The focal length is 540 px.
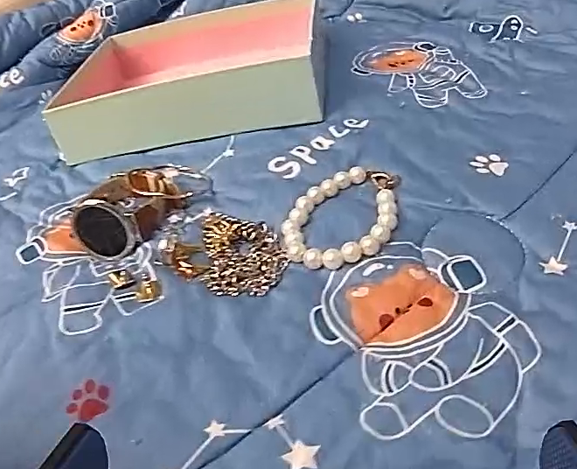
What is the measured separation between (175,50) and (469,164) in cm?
30.7

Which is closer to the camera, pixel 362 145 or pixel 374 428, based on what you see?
pixel 374 428

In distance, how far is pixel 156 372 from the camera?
0.219m

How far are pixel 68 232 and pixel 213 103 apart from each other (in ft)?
0.414

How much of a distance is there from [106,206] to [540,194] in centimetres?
23.6

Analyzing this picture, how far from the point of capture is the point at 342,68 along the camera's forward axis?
1.350 feet

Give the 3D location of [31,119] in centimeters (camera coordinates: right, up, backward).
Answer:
(-24.7, 11.3, -46.7)

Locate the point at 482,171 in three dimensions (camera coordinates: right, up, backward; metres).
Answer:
(0.108, 0.037, -0.288)

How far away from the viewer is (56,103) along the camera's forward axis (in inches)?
14.83

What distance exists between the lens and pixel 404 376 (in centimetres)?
19.9

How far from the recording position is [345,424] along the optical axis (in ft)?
0.615

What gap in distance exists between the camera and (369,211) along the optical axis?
0.280 m

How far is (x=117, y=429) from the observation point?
198 mm

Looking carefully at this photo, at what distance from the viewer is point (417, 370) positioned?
0.201 m

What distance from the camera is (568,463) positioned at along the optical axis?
3.56 inches

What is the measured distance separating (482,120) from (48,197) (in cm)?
29.7

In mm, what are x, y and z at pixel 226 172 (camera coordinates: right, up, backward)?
(-38, 38, -330)

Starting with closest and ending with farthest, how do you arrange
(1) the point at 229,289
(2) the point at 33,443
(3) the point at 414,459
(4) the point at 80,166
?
(3) the point at 414,459
(2) the point at 33,443
(1) the point at 229,289
(4) the point at 80,166

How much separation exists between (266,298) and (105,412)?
8.9 cm

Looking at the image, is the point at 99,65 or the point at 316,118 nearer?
the point at 316,118

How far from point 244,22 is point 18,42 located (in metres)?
0.264

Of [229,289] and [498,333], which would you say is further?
[229,289]

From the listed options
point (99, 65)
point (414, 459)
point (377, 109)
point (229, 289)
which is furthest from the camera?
point (99, 65)
